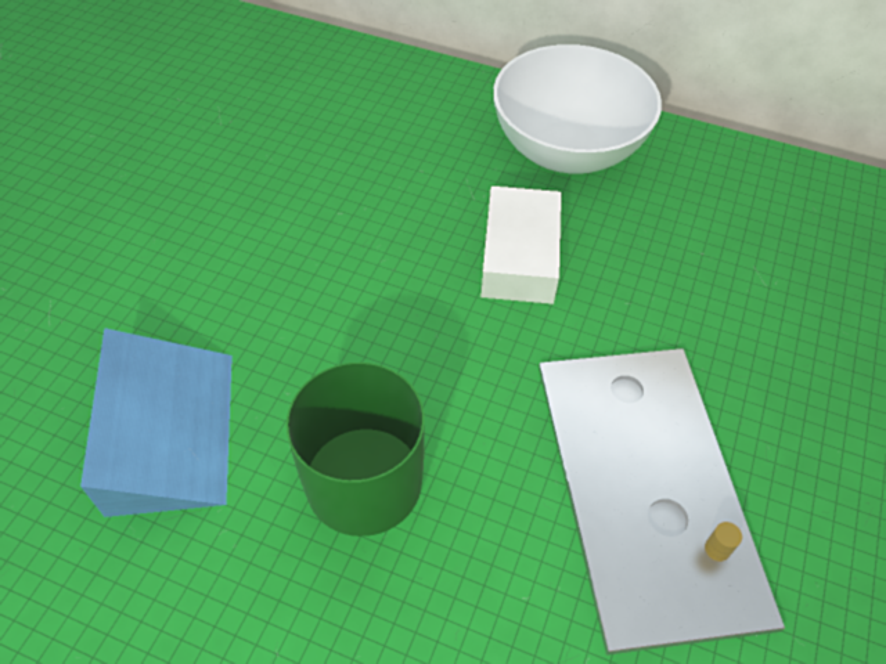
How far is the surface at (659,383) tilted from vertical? 90 deg.
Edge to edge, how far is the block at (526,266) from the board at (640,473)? 60 millimeters.
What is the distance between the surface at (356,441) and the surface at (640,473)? 199 millimeters.
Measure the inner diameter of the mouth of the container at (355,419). 81 millimeters.
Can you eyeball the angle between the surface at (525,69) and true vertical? 16 deg.
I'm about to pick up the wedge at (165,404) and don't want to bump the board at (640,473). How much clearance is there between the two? 231 millimeters.
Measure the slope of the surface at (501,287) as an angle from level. 90 deg.
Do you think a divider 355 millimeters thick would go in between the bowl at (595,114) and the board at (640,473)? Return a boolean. False
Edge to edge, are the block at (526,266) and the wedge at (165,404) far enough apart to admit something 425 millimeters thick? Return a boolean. False
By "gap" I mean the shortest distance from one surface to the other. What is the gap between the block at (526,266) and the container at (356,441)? 143 millimeters.
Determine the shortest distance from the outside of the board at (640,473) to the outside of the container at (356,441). 98 millimeters.
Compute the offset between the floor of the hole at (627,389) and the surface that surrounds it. 5 millimeters.
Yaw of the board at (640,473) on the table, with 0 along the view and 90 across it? 9 deg.
